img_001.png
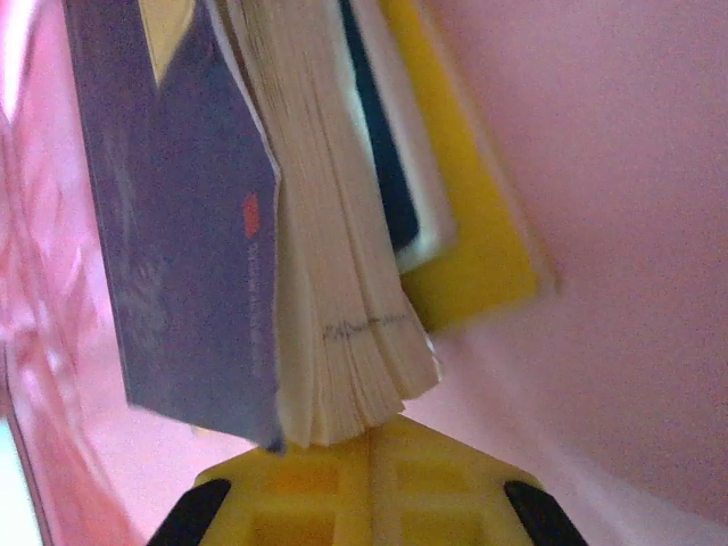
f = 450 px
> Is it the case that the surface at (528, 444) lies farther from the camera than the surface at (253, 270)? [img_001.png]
Yes.
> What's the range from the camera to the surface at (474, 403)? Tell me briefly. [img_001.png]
It's about 11.0cm away.
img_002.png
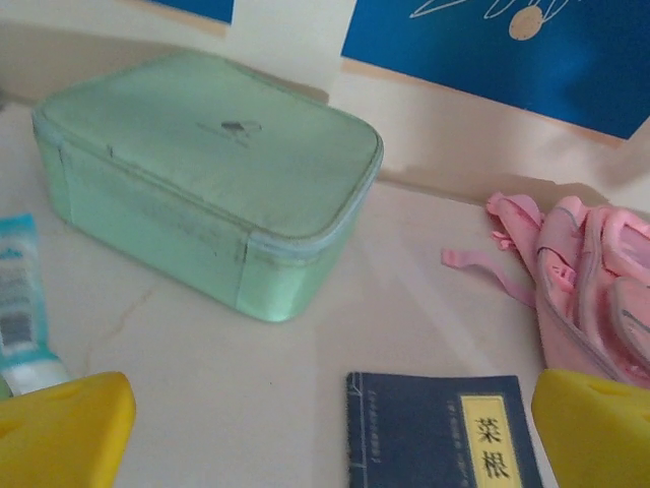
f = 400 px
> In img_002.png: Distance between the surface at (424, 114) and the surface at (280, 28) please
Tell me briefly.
About 20.2cm.
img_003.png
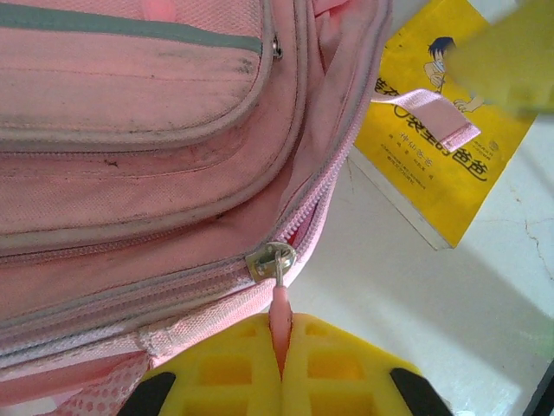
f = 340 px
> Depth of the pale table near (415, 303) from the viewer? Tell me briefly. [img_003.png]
Somewhere near 24.5cm.
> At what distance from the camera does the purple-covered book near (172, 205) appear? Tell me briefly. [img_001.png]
Estimated at 10.2cm.
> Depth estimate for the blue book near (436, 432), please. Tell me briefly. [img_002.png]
Around 28.2cm.
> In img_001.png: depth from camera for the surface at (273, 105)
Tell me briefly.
7.6cm, roughly.
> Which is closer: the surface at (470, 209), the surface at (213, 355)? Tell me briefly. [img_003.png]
I'd say the surface at (213, 355).
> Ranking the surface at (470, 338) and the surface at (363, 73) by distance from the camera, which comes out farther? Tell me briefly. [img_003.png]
The surface at (470, 338), I'd say.
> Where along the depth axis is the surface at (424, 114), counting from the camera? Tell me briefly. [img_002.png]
I'd say 50.9cm.
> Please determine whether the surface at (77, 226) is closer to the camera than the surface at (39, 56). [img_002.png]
Yes.
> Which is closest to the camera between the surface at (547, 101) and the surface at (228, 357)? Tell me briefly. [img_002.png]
Closer: the surface at (228, 357)
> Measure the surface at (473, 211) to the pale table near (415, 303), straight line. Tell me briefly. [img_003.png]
I get 8.4cm.
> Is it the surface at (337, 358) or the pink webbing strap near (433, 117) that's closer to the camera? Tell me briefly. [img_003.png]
The surface at (337, 358) is in front.
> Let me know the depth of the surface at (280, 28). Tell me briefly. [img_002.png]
43.4cm or so.
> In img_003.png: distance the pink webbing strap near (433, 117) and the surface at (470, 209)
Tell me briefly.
7.6cm
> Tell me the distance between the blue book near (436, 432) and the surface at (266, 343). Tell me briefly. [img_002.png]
Looks like 14.1cm.
